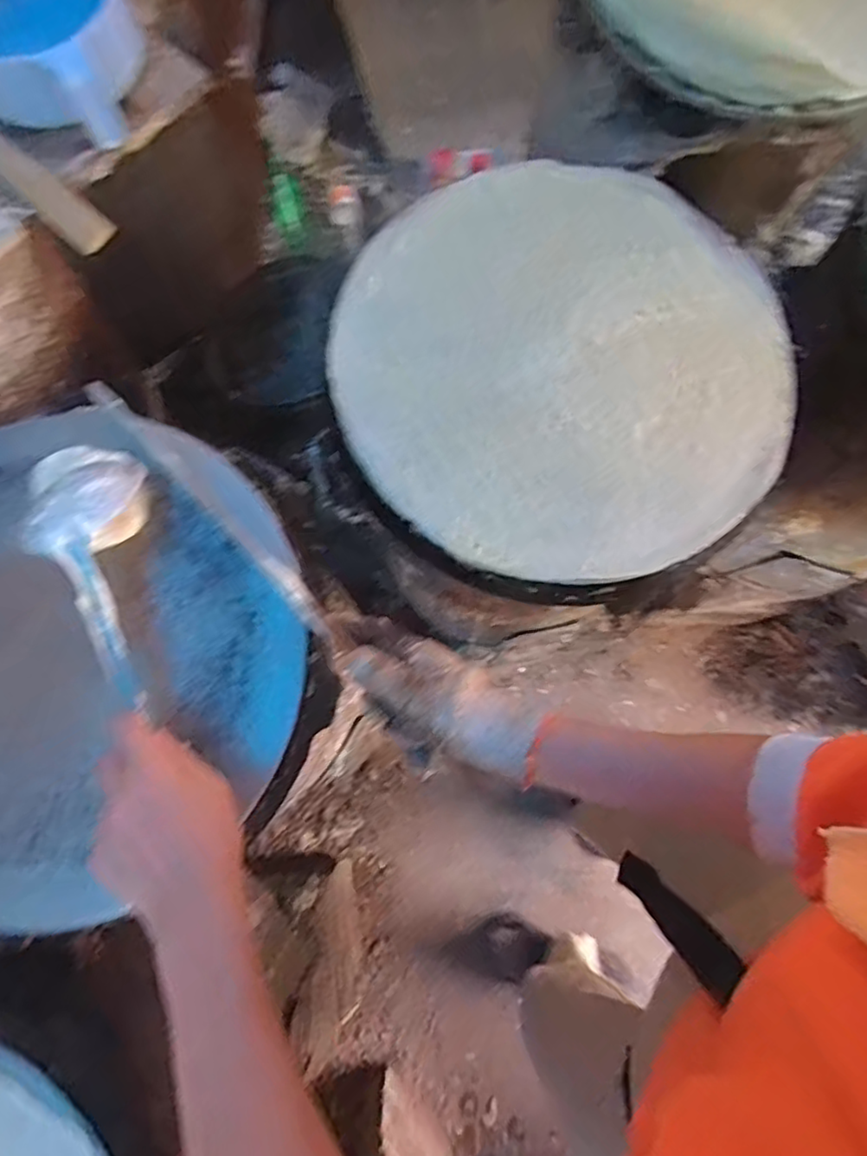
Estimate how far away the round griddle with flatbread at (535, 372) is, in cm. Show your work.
Opposite edges: (327, 372), (796, 372)
True size ≈ 38.2 cm
Apparent size = 796 - 327 = 469 px
Focal length ≈ 650 px
Depth = focal length × true size / apparent size = 650 × 38.2 / 469 = 52.9 cm
